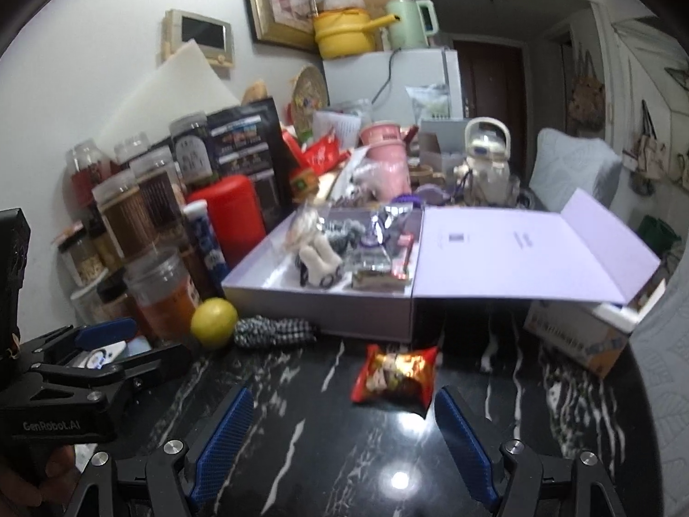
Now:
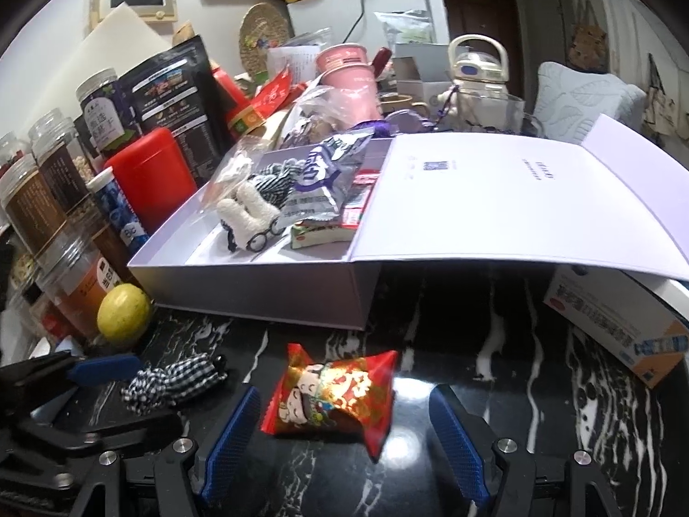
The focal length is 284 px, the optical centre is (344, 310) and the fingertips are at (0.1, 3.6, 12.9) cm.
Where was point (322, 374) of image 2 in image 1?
[397, 358]
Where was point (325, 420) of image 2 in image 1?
[399, 385]
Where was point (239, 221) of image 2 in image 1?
[316, 264]
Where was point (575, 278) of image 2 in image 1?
[542, 309]
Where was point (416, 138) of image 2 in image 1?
[440, 212]
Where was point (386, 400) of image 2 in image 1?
[431, 377]
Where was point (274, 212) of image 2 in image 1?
[339, 260]
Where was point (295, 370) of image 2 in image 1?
[379, 357]
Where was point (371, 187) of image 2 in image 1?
[408, 248]
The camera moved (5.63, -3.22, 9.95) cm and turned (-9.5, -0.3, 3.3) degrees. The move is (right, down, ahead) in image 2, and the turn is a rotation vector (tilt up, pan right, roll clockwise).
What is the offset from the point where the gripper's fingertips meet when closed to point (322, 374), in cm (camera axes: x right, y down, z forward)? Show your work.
In image 1: (397, 358)
Lens distortion: small
Without the rotation = (397, 358) rotated by (9.5, 0.3, -3.3) degrees = (399, 307)
Shift in x = 399 - 322 = 77 px
Pixels from centre = 399 - 344 = 55 px
Depth = (focal length * move right - pixels from centre * move ahead) / shift = (284 * 5.63 - 55 * 9.95) / 77 = (1598.92 - 547.25) / 77 = 1051.67 / 77 = 13.7 cm
Right of the camera = (x - centre x) * depth / focal length = (322 - 344) * 13.7 / 284 = -1.1 cm
Down from the camera = (y - centre y) * depth / focal length = (374 - 310) * 13.7 / 284 = 3.1 cm
From the fingertips = (right, down, depth) - fingertips = (-1.1, 3.1, 13.7) - (0.1, 3.6, 12.9) = (-1.2, -0.5, 0.8) cm
Between the fingers? maybe
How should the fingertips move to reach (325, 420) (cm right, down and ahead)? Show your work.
In image 1: (399, 385)
Lens distortion: small
Without the rotation = (399, 385) rotated by (9.5, 0.3, -3.3) degrees = (402, 333)
Shift in y = 333 - 420 = -87 px
Pixels from centre = 333 - 310 = 23 px
Depth = (focal length * move down - pixels from centre * move ahead) / shift = (284 * (-3.22) - 23 * 9.95) / (-87) = (-914.48 - 228.85) / (-87) = -1143.33 / (-87) = 13.1 cm
Right of the camera ≈ -0.9 cm
Down from the camera ≈ 5.3 cm
From the fingertips = (right, down, depth) - fingertips = (-0.9, 5.3, 13.1) - (0.1, 3.6, 12.9) = (-1.0, 1.7, 0.2) cm
Between the fingers? maybe
